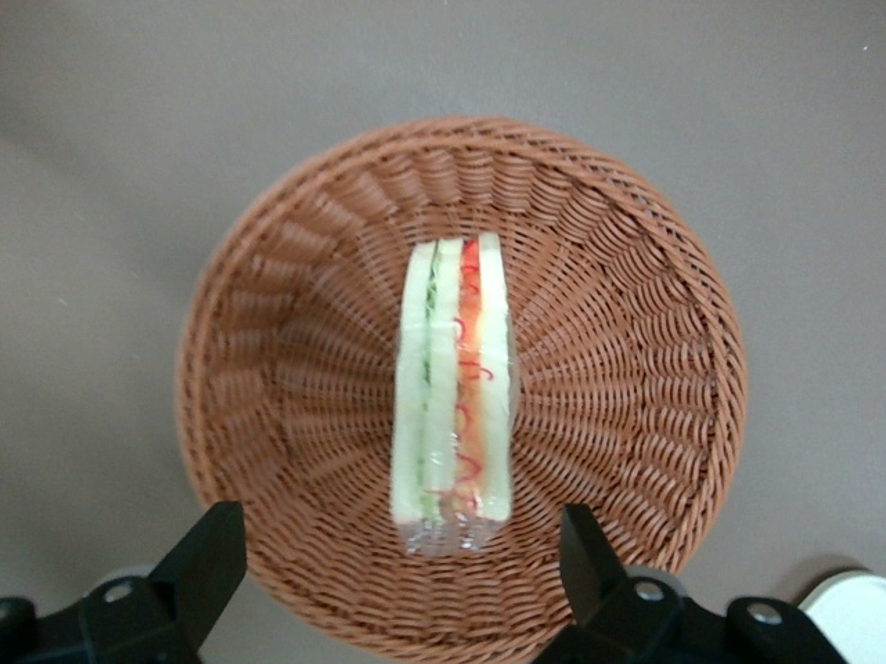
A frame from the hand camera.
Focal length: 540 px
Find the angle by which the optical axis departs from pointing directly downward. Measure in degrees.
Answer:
8 deg.
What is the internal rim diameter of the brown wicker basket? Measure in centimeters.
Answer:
27.0 cm.
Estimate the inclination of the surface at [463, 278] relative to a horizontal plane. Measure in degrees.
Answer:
45 deg.
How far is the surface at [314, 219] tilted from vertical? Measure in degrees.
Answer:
28 deg.
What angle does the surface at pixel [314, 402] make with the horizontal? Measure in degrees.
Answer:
4 deg.
